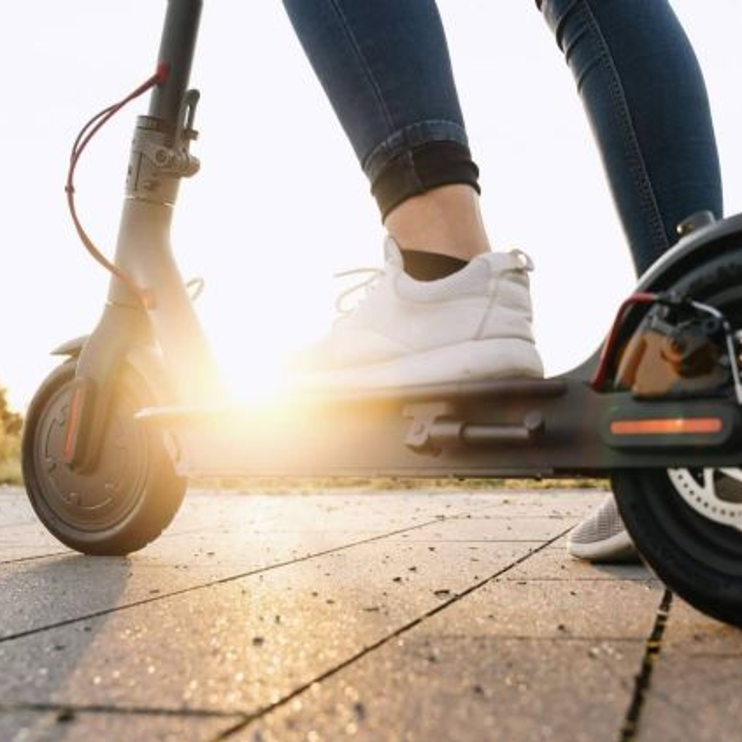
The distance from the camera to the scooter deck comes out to 1.3m.
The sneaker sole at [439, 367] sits 1.3m from the camera.
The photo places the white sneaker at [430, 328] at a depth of 1.3m.
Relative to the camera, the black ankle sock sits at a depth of 1.3m.
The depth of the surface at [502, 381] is 1.3m.
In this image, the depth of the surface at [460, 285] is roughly 1.3m.
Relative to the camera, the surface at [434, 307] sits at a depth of 1.3m.
